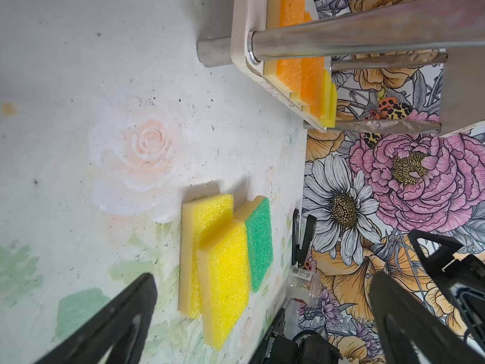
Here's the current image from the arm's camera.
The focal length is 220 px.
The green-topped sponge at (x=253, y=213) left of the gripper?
yes
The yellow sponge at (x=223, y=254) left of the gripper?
yes
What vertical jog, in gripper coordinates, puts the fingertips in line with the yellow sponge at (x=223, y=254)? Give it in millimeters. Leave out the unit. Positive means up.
-99
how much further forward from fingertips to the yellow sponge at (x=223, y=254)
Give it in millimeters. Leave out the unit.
104
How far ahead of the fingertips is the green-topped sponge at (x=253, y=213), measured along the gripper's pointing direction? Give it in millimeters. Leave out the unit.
180
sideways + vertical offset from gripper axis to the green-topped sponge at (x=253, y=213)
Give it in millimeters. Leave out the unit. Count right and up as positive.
(-17, -110)
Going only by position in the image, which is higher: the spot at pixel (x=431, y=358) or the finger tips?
the finger tips
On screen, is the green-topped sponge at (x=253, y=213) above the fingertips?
yes
